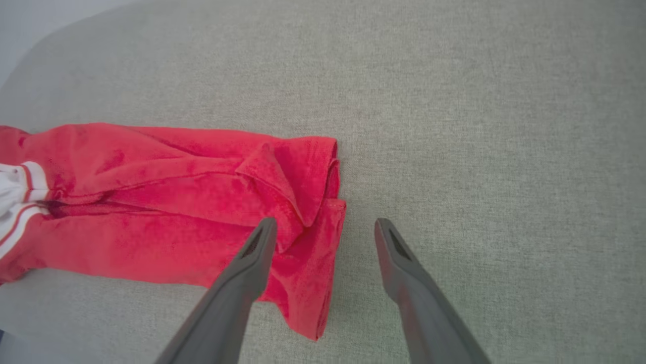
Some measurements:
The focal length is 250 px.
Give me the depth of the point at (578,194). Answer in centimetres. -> 14.1 centimetres
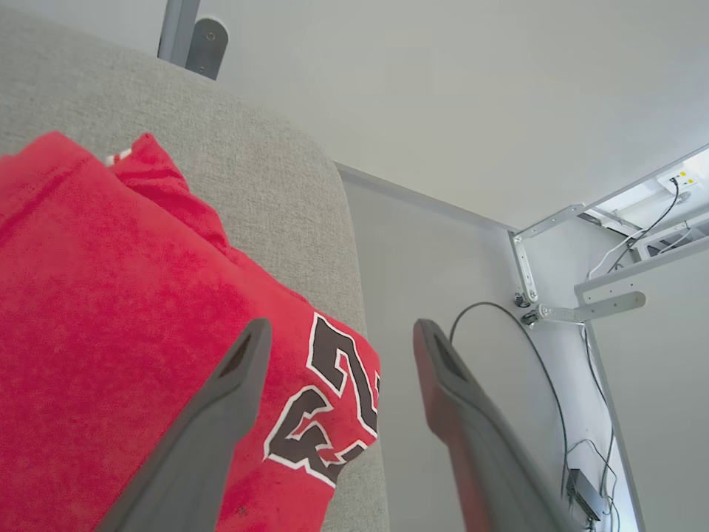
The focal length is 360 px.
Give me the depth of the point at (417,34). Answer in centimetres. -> 54.4 centimetres
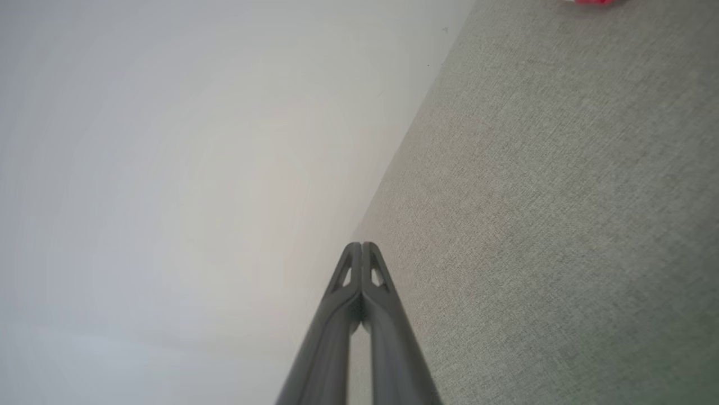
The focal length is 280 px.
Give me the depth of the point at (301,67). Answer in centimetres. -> 50.9 centimetres
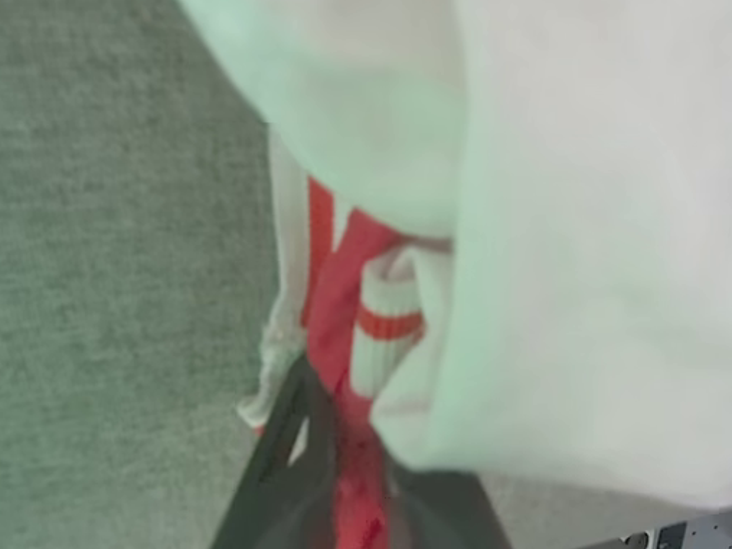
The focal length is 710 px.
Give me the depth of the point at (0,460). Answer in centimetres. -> 10.7 centimetres
